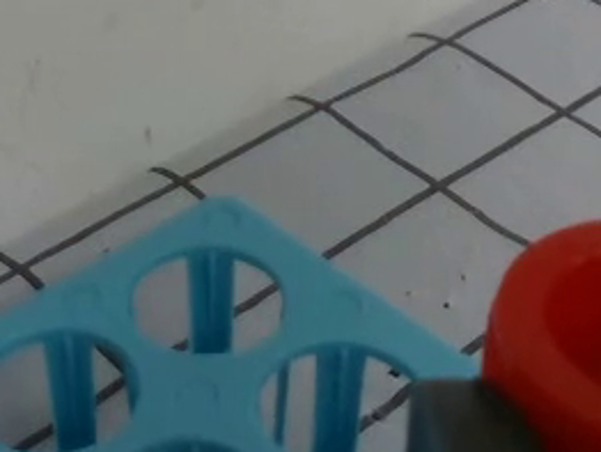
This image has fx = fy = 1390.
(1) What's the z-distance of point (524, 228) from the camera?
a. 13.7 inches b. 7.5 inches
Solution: a
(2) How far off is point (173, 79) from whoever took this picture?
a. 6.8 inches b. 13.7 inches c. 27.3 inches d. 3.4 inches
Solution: b
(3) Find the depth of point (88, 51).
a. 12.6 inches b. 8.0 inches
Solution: a
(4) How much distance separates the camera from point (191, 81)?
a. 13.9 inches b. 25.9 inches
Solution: a
